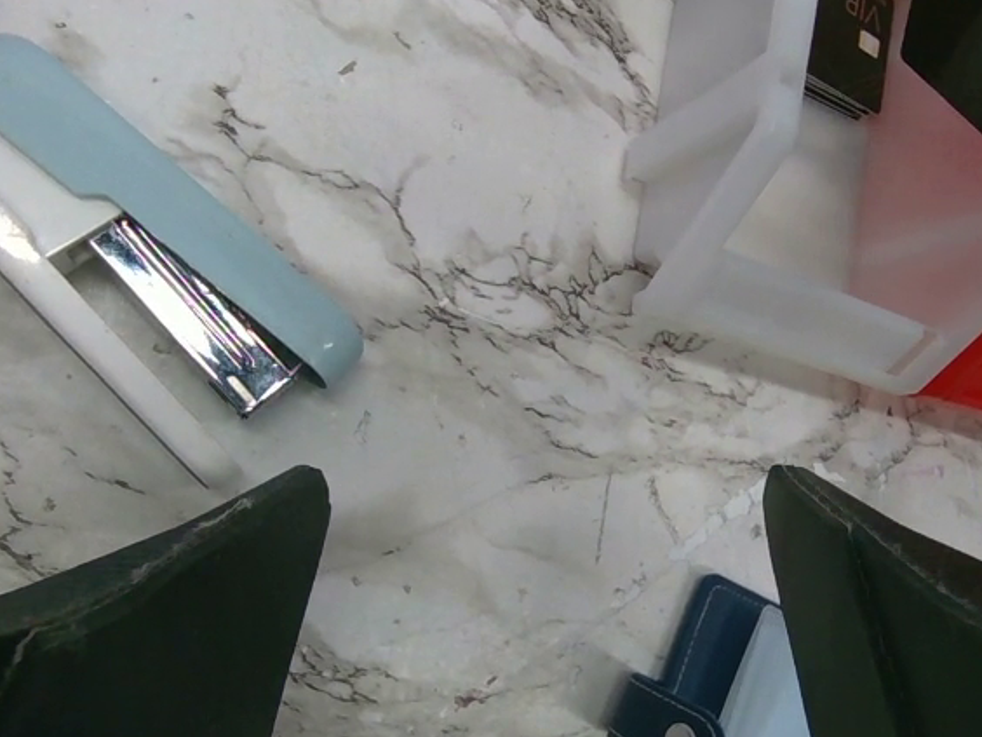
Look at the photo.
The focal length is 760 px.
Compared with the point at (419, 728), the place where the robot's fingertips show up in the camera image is higher.
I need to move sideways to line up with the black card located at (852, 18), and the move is 116 millimetres to the right.
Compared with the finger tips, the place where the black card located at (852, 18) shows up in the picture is higher.
